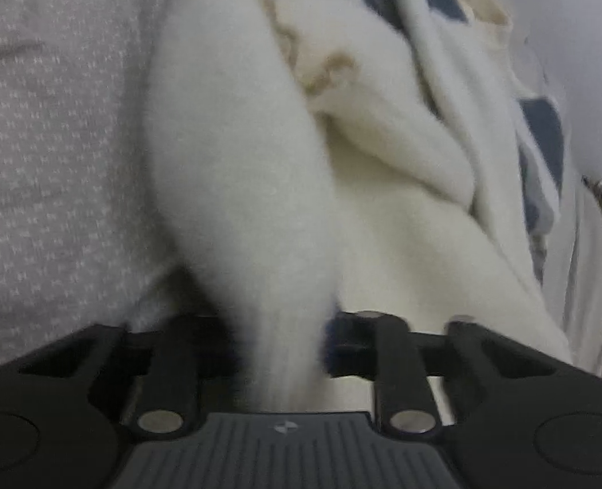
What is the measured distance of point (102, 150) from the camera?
0.158 metres

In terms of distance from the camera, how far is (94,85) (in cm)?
15.9

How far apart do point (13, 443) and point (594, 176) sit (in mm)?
1544

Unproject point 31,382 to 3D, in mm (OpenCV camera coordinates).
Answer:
(-49, 27, 65)

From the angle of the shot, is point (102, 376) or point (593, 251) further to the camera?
point (593, 251)

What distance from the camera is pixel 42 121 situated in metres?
0.142

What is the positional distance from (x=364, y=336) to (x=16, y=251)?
121 mm

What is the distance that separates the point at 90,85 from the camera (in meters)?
0.158

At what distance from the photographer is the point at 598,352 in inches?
20.96

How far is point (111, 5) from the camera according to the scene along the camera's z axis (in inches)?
6.64

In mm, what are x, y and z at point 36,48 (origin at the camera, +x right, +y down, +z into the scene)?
(-111, -79, 141)

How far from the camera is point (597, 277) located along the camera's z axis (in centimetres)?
63.8

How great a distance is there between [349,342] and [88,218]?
10.9 cm

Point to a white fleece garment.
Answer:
(243, 156)

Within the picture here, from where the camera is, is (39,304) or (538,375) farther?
(39,304)

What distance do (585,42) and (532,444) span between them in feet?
4.479

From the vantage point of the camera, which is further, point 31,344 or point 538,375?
point 31,344

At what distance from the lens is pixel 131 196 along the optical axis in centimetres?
16.4
